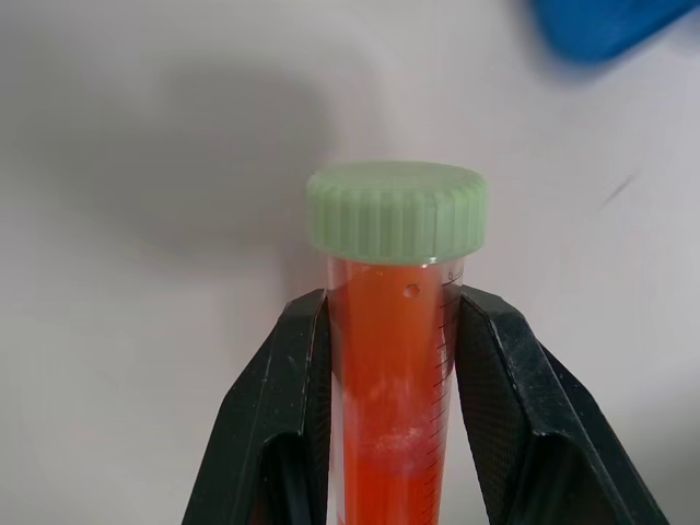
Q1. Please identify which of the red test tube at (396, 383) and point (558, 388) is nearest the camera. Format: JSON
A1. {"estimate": "point (558, 388)"}

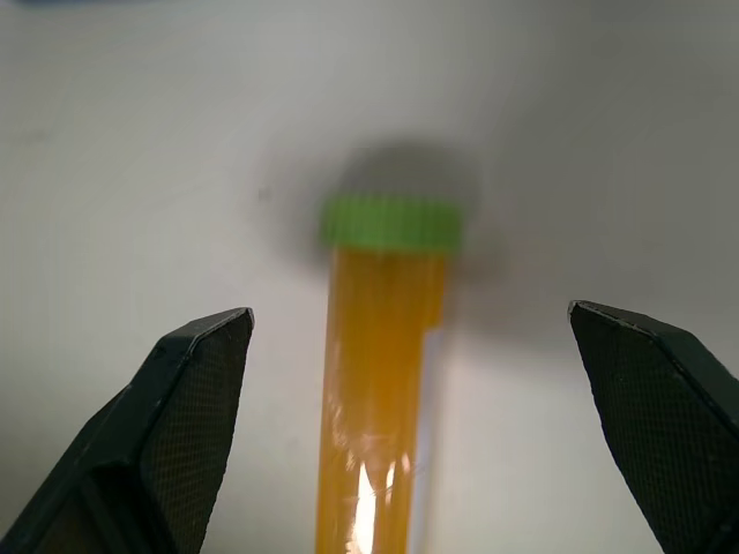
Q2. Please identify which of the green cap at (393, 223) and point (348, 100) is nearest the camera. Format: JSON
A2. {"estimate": "green cap at (393, 223)"}

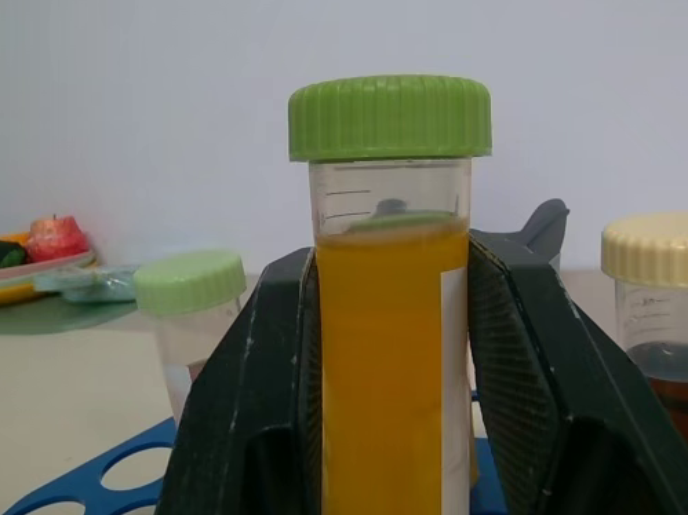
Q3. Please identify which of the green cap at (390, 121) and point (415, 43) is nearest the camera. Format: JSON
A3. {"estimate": "green cap at (390, 121)"}

